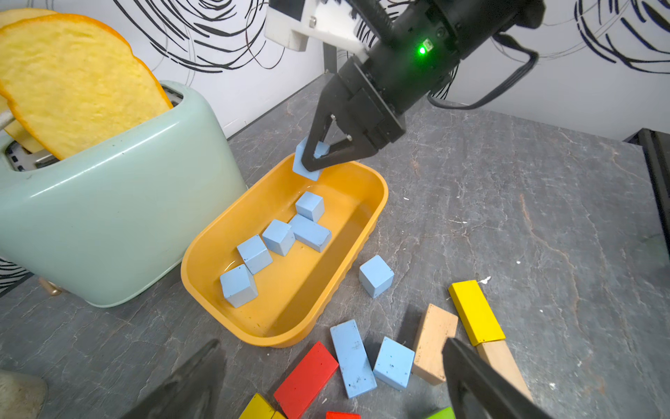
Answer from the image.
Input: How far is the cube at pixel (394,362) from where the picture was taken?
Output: 0.215m
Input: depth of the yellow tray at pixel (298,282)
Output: 0.295m
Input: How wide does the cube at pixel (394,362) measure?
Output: 0.031m
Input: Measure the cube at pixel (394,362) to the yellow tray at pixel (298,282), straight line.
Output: 0.136m
